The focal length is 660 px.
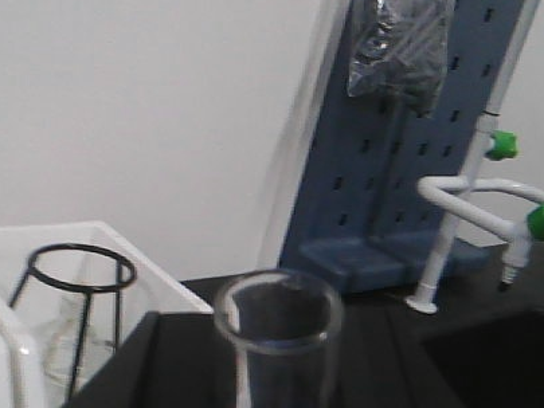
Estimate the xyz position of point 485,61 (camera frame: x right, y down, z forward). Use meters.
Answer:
(0.327, -0.220, 1.012)

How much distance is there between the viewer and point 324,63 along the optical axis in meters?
0.813

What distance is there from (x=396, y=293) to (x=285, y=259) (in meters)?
0.171

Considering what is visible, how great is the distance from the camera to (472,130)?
106.5cm

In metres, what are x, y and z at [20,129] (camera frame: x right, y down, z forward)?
(-0.232, -0.069, 0.608)

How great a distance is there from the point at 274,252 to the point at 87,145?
32.1 centimetres

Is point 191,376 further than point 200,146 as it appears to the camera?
No

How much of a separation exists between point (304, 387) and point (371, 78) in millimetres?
696

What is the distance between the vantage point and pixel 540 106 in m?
1.241

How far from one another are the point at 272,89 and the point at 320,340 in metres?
0.716

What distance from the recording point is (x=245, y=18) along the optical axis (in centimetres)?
72.8

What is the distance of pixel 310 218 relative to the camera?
882mm

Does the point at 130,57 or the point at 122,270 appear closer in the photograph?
the point at 122,270

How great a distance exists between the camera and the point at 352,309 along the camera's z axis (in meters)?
0.109

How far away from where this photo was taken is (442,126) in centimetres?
100.5

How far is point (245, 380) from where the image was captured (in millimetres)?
94

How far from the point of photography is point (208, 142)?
761mm

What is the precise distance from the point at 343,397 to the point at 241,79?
2.270 ft

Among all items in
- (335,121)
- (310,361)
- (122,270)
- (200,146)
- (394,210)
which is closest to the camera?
(310,361)

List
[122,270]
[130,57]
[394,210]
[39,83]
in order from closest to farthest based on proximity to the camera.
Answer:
1. [122,270]
2. [39,83]
3. [130,57]
4. [394,210]

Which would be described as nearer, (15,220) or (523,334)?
(15,220)

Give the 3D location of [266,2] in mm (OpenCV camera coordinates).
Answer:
(-7, -228, 739)

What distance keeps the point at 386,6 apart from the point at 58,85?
1.247 feet
